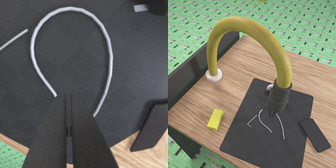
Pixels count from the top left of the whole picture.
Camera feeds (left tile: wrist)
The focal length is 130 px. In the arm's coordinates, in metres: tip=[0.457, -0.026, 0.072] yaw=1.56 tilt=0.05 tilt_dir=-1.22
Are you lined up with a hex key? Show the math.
Hex key: at (3, 46)
Spot straight below the gripper: (70, 72)
Offset right in the picture ≈ -0.078 m
Offset up in the picture ≈ 0.036 m
Picture right, in the arm's axes = (cos(yaw), sin(yaw)) = (cos(1.56), sin(1.56)) = (0.011, 1.000)
Picture up, in the arm's axes = (-sin(yaw), cos(yaw)) = (-1.000, 0.011)
Move = offset right * picture right + offset up * picture up = -0.078 * (0.011, 1.000) + 0.036 * (-1.000, 0.011) = (-0.037, -0.078) m
New position = tip + move = (0.457, -0.026) + (-0.037, -0.078) = (0.420, -0.104) m
Length of the move = sqrt((-0.037)^2 + (-0.078)^2) = 0.086 m
Lined up (within 0.02 m)? 0.086 >= 0.02, so no
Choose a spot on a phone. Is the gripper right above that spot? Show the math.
Phone: at (155, 124)
Spot straight below the gripper: (70, 72)
Offset right in the picture ≈ 0.161 m
Offset up in the picture ≈ -0.100 m
Picture right, in the arm's axes = (cos(yaw), sin(yaw)) = (cos(1.56), sin(1.56)) = (0.011, 1.000)
Picture up, in the arm's axes = (-sin(yaw), cos(yaw)) = (-1.000, 0.011)
Move = offset right * picture right + offset up * picture up = 0.161 * (0.011, 1.000) + (-0.100) * (-1.000, 0.011) = (0.102, 0.160) m
New position = tip + move = (0.457, -0.026) + (0.102, 0.160) = (0.559, 0.134) m
Length of the move = sqrt(0.102^2 + 0.160^2) = 0.190 m
Lined up (within 0.02 m)? 0.190 >= 0.02, so no
